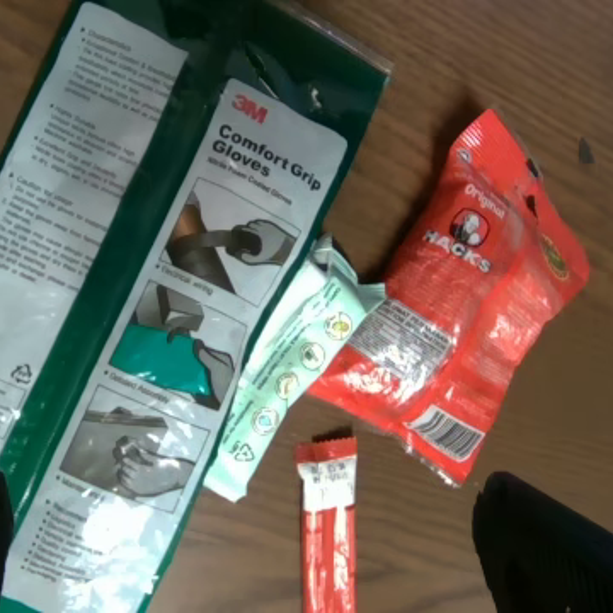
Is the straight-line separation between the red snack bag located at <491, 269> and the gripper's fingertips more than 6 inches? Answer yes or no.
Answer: Yes.
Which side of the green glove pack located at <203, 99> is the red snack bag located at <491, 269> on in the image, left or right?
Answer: Right.
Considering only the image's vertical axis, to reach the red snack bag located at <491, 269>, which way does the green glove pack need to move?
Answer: Down.
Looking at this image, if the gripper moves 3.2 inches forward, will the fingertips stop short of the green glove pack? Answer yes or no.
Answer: Yes.
